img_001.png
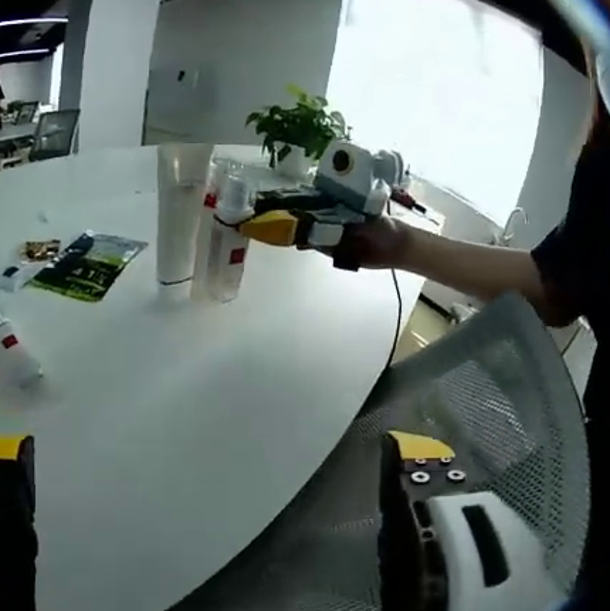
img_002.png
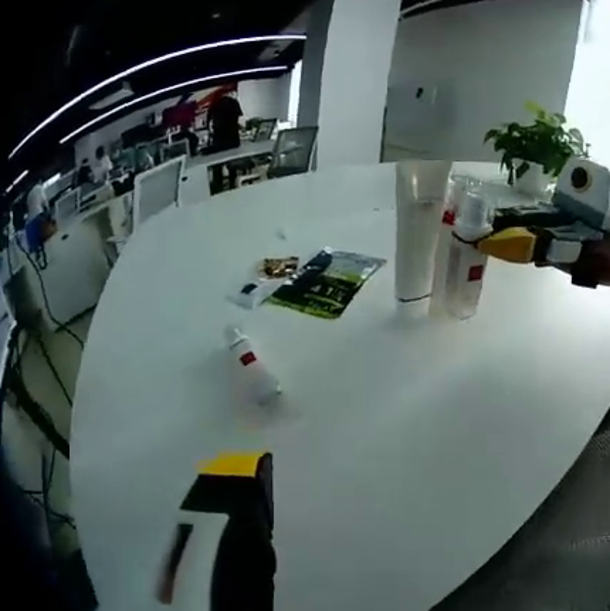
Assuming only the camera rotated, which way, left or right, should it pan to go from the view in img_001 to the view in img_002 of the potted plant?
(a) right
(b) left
b
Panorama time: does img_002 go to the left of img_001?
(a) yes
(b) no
a
